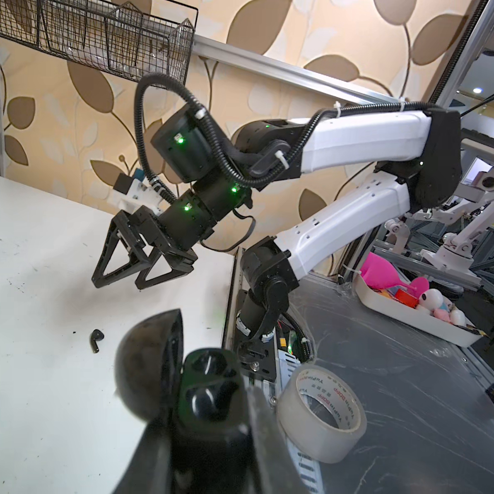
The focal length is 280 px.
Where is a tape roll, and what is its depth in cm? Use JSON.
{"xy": [321, 441], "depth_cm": 31.4}
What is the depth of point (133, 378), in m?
0.078
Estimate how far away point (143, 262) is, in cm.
30.1
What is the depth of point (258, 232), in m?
0.758
